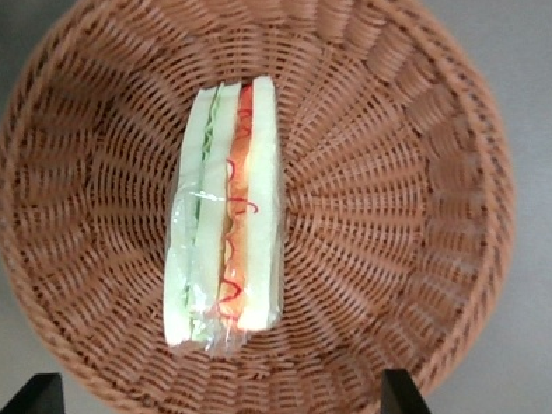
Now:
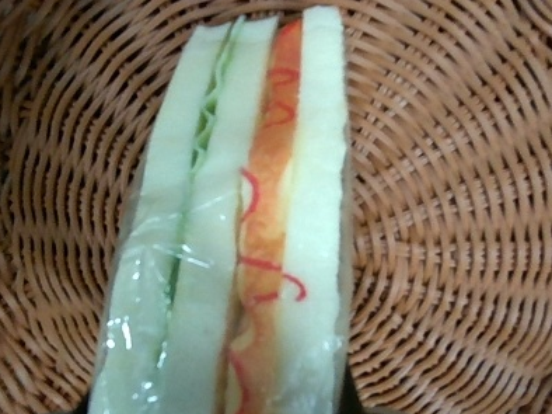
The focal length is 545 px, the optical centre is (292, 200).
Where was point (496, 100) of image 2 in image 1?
[358, 116]
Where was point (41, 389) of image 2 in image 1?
[114, 307]
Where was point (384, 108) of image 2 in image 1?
[299, 125]
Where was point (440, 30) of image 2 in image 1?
[325, 81]
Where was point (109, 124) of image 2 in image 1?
[150, 144]
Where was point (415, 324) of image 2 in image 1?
[329, 244]
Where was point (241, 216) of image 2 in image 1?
[227, 180]
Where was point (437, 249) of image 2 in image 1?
[335, 199]
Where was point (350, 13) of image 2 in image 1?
[277, 76]
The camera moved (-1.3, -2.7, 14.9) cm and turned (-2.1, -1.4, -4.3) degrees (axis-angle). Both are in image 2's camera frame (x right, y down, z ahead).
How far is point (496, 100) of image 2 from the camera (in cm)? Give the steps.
In image 1: (358, 116)
Lens distortion: small
With the camera's turn undone = (358, 116) rotated by (2.1, 1.4, 4.3) degrees = (379, 101)
Shift in x = 379 - 496 = -117 px
Pixels from centre = 379 - 292 = 87 px
Depth = (focal length * move right - pixels from centre * move ahead) / shift = (545 * (-1.3) - 87 * 14.9) / (-117) = (-708.5 - 1296.3) / (-117) = -2004.8 / (-117) = 17.1 cm
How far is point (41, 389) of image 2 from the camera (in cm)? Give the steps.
In image 1: (114, 307)
Lens distortion: small
With the camera's turn undone = (114, 307) rotated by (2.1, 1.4, 4.3) degrees = (123, 273)
Shift in y = 273 - 389 = -116 px
Pixels from centre = 273 - 200 = 73 px
Depth = (focal length * move down - pixels from centre * move ahead) / shift = (545 * (-2.7) - 73 * 14.9) / (-116) = (-1471.5 - 1087.7) / (-116) = -2559.2 / (-116) = 22.1 cm
